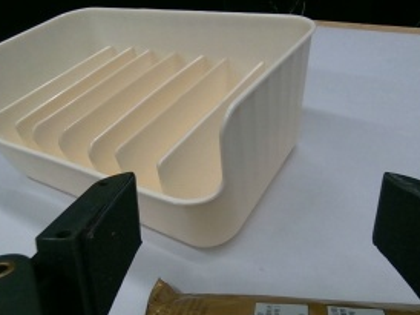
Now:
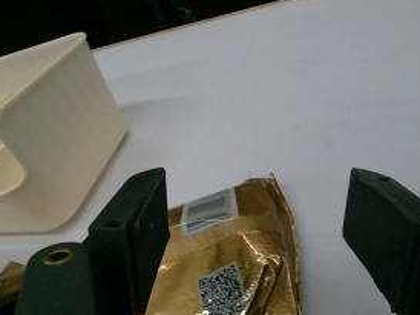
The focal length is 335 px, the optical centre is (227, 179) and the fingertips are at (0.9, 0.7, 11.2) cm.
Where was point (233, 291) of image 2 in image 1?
out of view
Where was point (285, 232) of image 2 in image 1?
out of view
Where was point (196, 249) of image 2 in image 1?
out of view
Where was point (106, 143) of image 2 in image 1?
[279, 157]
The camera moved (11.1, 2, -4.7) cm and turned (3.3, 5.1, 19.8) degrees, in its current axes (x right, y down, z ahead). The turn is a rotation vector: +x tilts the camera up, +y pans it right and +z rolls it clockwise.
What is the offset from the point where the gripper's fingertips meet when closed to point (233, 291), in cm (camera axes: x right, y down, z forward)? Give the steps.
In image 1: out of view, so can't triangulate
Depth ≈ 14.0 cm
Right of the camera = (x - centre x) * depth / focal length = (233 - 227) * 14.0 / 335 = 0.3 cm
Down from the camera = (y - centre y) * depth / focal length = (291 - 179) * 14.0 / 335 = 4.7 cm
From the fingertips = (right, down, depth) - fingertips = (0.3, 4.7, 14.0) - (0.9, 0.7, 11.2) = (-0.6, 4.0, 2.8) cm
Is that point where the fingertips would close? no
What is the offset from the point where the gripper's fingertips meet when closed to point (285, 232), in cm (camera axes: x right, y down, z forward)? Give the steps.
In image 1: out of view, so can't triangulate
Depth ≈ 16.0 cm
Right of the camera = (x - centre x) * depth / focal length = (285 - 227) * 16.0 / 335 = 2.8 cm
Down from the camera = (y - centre y) * depth / focal length = (232 - 179) * 16.0 / 335 = 2.5 cm
From the fingertips = (right, down, depth) - fingertips = (2.8, 2.5, 16.0) - (0.9, 0.7, 11.2) = (1.9, 1.8, 4.8) cm
Is that point where the fingertips would close? no
